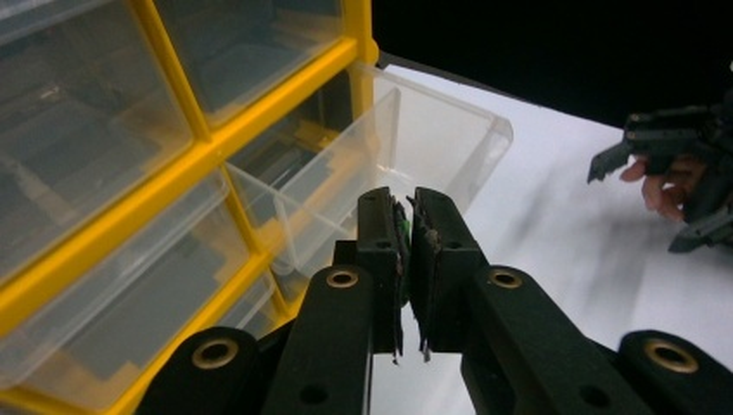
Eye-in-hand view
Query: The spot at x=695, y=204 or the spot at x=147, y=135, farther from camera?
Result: spot at x=695, y=204
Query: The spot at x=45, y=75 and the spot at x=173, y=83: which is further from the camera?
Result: spot at x=173, y=83
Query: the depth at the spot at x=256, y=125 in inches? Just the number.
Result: 7.8
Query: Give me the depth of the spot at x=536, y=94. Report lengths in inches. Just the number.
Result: 49.9
